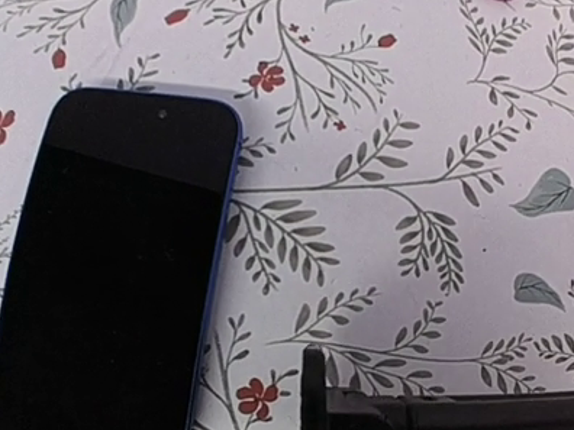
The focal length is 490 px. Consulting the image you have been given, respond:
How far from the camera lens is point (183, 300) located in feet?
0.477

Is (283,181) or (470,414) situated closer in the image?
(470,414)

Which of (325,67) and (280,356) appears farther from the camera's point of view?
(325,67)

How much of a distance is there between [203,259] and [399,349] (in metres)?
0.069

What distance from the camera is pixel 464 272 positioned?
162mm

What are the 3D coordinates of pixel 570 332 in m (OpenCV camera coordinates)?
(0.104, 0.042, 0.157)

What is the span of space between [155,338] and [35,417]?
0.049 metres

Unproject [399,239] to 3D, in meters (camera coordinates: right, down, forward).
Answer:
(0.038, 0.008, 0.164)

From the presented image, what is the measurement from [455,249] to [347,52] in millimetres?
85

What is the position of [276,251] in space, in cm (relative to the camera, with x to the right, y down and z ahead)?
(-0.4, 1.2, 16.1)

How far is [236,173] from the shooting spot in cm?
15.9

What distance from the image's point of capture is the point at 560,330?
0.517 ft

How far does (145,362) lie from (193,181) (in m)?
0.058

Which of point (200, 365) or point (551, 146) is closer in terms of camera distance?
point (200, 365)

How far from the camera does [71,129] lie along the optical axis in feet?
0.525

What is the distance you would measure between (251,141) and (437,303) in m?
0.085

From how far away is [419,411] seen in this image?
0.092m

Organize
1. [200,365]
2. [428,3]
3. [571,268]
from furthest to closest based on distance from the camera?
[428,3]
[571,268]
[200,365]

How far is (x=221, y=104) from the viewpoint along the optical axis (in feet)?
0.536

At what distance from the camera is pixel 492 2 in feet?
0.647

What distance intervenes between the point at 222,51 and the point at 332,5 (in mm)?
50

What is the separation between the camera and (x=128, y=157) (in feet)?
0.517

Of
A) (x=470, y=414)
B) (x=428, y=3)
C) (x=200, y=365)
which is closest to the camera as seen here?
(x=470, y=414)
